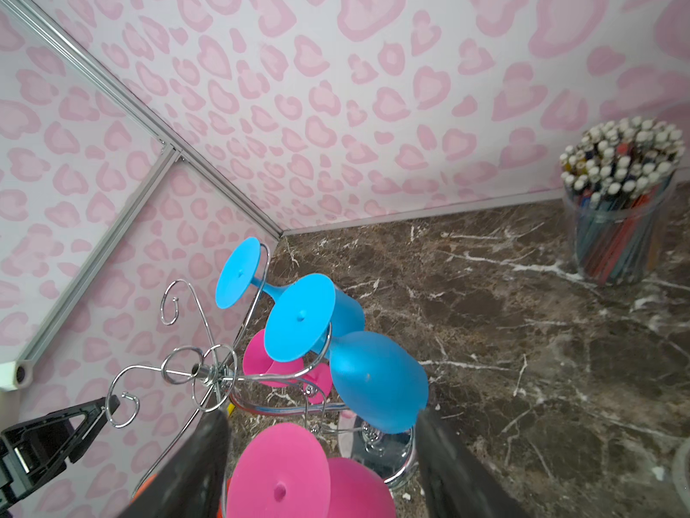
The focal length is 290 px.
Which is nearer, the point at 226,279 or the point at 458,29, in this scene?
the point at 226,279

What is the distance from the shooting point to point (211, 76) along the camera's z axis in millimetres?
563

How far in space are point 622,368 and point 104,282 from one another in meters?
0.930

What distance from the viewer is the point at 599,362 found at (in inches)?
14.92

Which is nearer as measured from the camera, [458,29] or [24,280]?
[458,29]

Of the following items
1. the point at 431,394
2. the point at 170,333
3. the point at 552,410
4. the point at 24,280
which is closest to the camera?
the point at 552,410

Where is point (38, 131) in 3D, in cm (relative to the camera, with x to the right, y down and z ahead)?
(-64.2, -25.0, 55.2)

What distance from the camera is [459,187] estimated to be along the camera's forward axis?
60.3cm

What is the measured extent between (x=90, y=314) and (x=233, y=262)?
561 mm

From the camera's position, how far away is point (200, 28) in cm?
48.7

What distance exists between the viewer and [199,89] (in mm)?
598

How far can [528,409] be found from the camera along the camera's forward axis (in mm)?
391

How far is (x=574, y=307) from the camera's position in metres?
0.421

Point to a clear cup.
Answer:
(616, 242)

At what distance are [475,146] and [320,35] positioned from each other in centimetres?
30.6

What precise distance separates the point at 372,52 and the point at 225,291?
0.394m

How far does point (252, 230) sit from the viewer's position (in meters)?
0.949

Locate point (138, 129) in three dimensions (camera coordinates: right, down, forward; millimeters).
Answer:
(-527, -310, 694)
